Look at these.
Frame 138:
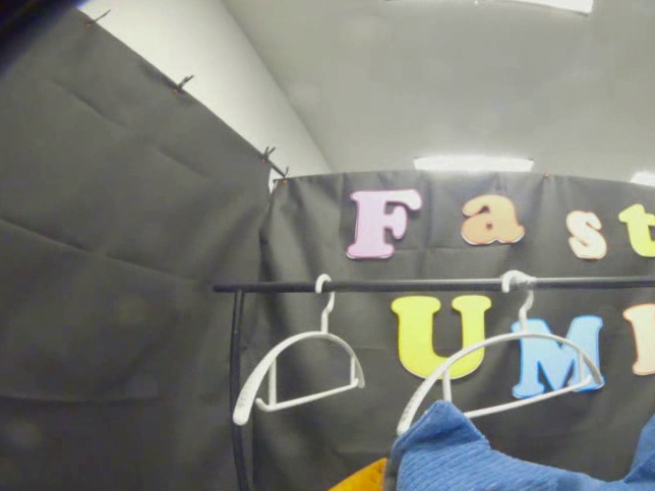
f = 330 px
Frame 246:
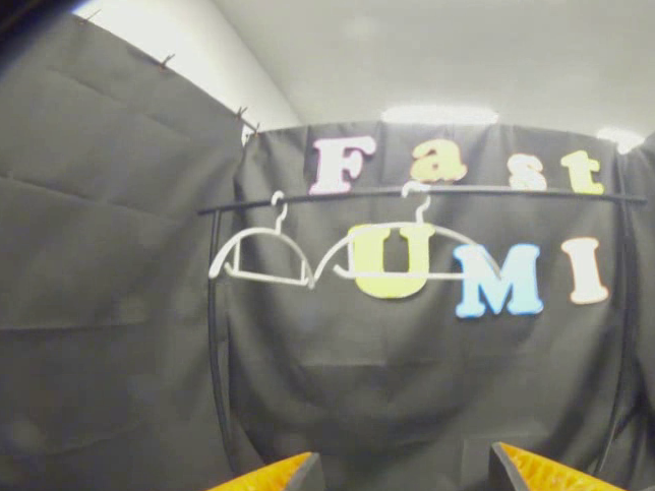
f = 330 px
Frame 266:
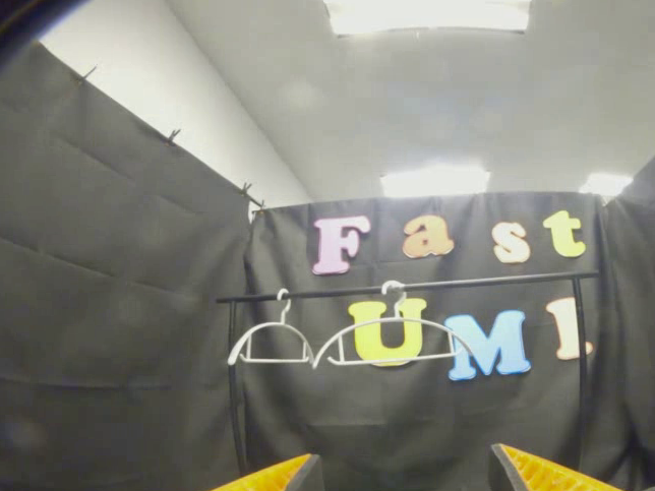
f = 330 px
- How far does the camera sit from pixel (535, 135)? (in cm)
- 236 cm.
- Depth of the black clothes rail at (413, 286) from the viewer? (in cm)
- 76 cm.
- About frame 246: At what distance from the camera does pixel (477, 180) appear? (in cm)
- 131 cm.
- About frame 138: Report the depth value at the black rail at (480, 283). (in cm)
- 42 cm.
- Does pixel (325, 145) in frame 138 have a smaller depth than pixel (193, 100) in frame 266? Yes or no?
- No.
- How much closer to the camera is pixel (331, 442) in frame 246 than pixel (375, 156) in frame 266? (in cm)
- 210 cm.
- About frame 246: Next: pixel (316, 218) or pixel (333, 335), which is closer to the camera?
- Pixel (333, 335).
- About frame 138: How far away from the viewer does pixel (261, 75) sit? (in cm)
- 214 cm.
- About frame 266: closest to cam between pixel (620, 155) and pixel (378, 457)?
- Pixel (378, 457).
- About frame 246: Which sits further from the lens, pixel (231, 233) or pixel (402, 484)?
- Pixel (231, 233).
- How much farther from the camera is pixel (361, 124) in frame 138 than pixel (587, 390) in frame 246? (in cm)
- 193 cm.
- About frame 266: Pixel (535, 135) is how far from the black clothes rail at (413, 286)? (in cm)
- 261 cm.
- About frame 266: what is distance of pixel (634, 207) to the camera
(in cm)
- 109 cm.
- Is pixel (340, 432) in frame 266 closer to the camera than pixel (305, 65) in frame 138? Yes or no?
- Yes.
